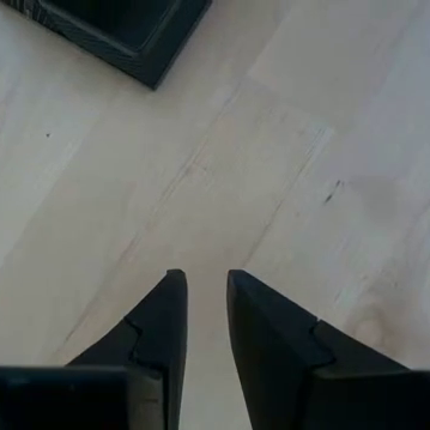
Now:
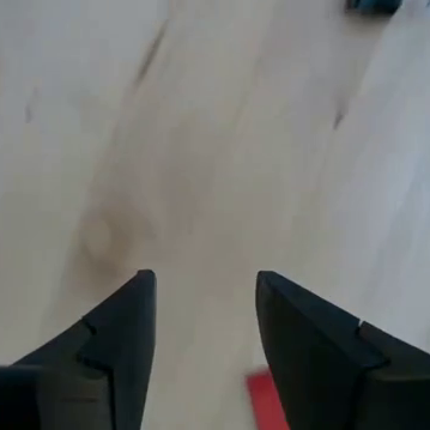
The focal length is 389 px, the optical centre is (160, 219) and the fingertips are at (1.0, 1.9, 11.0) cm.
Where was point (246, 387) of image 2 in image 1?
out of view
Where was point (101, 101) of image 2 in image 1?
[400, 204]
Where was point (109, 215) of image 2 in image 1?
[384, 316]
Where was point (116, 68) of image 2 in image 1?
[422, 177]
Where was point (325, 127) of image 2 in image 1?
out of view
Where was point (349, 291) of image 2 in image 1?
out of view
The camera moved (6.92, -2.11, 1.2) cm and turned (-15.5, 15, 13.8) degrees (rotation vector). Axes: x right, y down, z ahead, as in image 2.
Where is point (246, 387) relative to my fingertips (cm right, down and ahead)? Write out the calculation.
In image 1: out of view, so can't triangulate
Depth by eye: about 18.9 cm
Right of the camera = (x - centre x) * depth / focal length = (246 - 160) * 18.9 / 389 = 4.2 cm
Down from the camera = (y - centre y) * depth / focal length = (387 - 219) * 18.9 / 389 = 8.2 cm
From the fingertips = (right, down, depth) - fingertips = (4.2, 8.2, 18.9) - (1.0, 1.9, 11.0) = (3.2, 6.3, 7.9) cm
Is that point where the fingertips would close? no
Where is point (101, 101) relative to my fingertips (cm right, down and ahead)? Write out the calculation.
In image 1: (400, 204)
Lens distortion: small
Corrected for the turn = (400, 204) rotated by (15.5, -15, -13.8) degrees = (265, 60)
Shift in x = 265 - 101 = 164 px
Pixels from centre = 265 - 160 = 105 px
Depth = (focal length * move right - pixels from centre * move ahead) / shift = (389 * 6.92 - 105 * 1.2) / 164 = (2691.88 - 126) / 164 = 2565.88 / 164 = 15.6 cm
Right of the camera = (x - centre x) * depth / focal length = (101 - 160) * 15.6 / 389 = -2.4 cm
Down from the camera = (y - centre y) * depth / focal length = (101 - 219) * 15.6 / 389 = -4.7 cm
From the fingertips = (right, down, depth) - fingertips = (-2.4, -4.7, 15.6) - (1.0, 1.9, 11.0) = (-3.4, -6.6, 4.6) cm
Is that point where the fingertips would close? no
